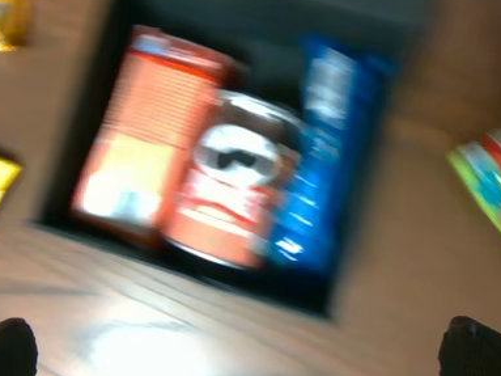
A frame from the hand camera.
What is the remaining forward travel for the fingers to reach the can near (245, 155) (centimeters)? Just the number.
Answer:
17.5
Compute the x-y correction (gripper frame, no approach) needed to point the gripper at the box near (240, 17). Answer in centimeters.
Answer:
0.4 right and 6.1 up
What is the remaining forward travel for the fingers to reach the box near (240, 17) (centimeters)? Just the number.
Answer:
24.7
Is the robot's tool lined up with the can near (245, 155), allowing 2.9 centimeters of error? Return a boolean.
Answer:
true
